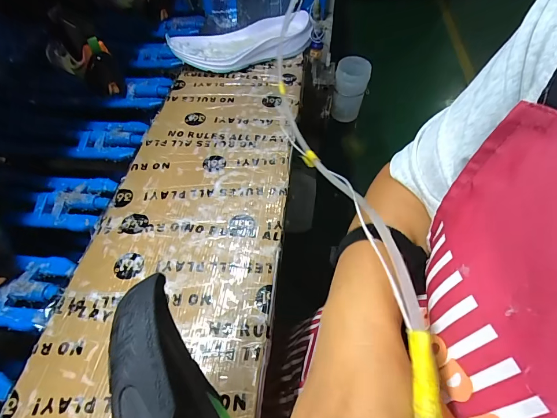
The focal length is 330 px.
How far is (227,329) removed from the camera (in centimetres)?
33.6

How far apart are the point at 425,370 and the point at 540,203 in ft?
0.33

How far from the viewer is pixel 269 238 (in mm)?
401

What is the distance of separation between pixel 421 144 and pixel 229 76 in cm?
43.8

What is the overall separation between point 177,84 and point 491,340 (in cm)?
60.0

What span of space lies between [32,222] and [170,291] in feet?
0.92

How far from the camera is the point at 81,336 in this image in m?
0.33

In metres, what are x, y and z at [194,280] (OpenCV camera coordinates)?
(-0.096, 0.081, 0.368)

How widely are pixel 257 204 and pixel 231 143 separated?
5.07 inches

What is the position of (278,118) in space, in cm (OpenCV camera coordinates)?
(-0.1, -14.9, 54.3)

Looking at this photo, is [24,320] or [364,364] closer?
[364,364]

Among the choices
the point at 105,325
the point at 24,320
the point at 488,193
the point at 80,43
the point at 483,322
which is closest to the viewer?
the point at 483,322

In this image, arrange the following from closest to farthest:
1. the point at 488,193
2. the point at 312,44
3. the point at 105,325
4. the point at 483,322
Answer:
the point at 483,322 < the point at 488,193 < the point at 105,325 < the point at 312,44

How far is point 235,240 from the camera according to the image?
0.40m

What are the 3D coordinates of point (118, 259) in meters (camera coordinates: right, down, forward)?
(-0.190, 0.060, 0.384)

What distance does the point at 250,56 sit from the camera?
62.6cm

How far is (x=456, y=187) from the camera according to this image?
22.2cm

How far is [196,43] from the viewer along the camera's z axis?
24.86 inches

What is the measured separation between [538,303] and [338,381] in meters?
0.10

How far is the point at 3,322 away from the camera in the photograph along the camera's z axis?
384mm

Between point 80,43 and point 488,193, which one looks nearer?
point 488,193

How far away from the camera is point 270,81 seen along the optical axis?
1.966 ft

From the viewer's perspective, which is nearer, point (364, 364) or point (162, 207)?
point (364, 364)
